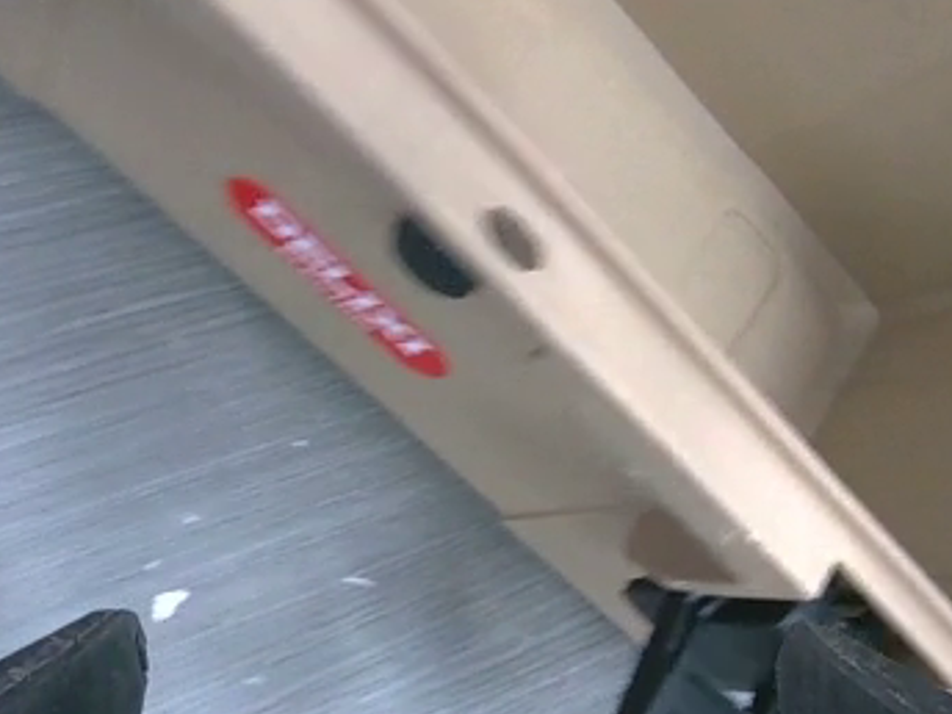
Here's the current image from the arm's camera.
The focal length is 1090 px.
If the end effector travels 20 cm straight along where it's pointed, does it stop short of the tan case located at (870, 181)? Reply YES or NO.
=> YES
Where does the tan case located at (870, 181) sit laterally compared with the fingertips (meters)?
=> 0.156 m to the right, more or less.
